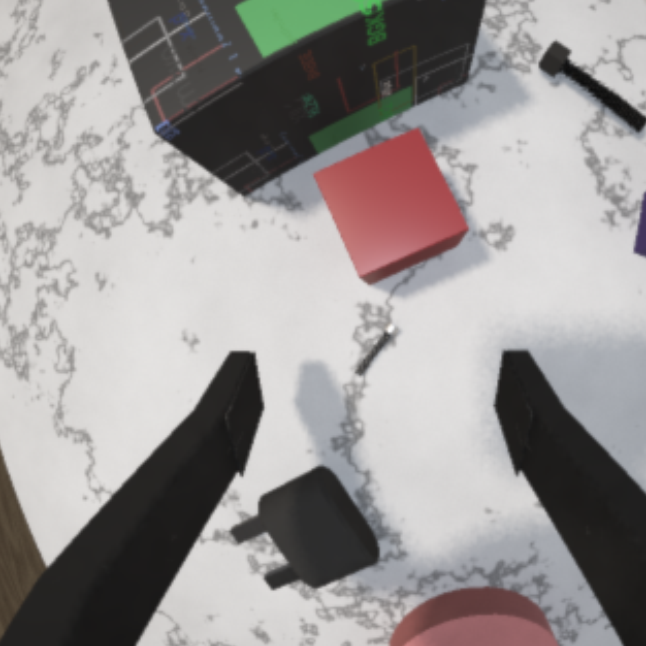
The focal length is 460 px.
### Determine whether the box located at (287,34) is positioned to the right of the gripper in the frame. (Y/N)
N

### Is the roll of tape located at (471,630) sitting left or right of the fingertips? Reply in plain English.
In this image, the roll of tape located at (471,630) sits on the gripper's right.

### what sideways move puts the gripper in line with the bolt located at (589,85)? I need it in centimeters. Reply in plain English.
Compared with the fingertips, the bolt located at (589,85) sits off to the side by 7.7 cm right.

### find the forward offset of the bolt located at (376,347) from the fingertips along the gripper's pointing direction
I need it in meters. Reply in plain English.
In the pointing direction, the distance still to close between the jaws and the bolt located at (376,347) is 0.027 m.

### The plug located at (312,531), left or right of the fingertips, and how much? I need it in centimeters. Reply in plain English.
The arm's lateral step to align the jaws with the plug located at (312,531) is 2.1 cm left.

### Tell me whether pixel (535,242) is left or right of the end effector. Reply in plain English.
Compared with the jaws, pixel (535,242) is off to the right.

